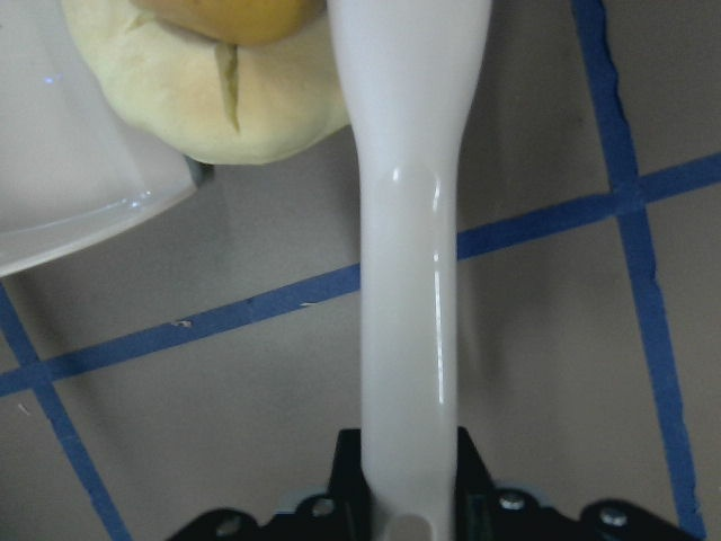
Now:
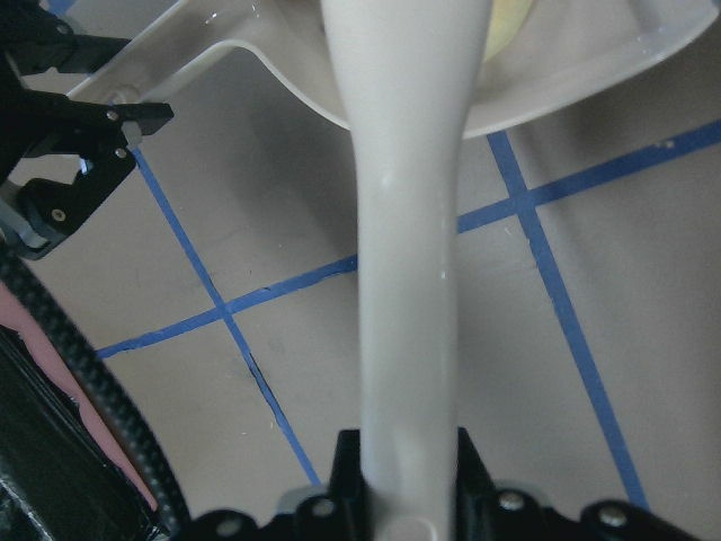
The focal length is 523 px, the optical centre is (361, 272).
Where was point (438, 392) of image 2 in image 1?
moved
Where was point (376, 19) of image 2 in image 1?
moved
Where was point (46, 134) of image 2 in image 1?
moved
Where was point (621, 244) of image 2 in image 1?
[154, 430]
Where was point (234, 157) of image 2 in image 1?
out of view
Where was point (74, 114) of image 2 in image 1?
moved
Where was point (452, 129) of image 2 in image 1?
moved
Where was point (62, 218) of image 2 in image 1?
moved
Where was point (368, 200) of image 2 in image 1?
moved
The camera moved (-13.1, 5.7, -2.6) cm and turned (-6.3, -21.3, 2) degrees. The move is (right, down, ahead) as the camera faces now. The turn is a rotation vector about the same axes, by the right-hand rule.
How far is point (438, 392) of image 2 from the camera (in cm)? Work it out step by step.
In image 1: it moved, so can't triangulate
Depth by eye ≈ 12.2 cm
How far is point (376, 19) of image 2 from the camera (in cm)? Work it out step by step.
In image 1: it moved, so can't triangulate
Depth by eye ≈ 11.7 cm
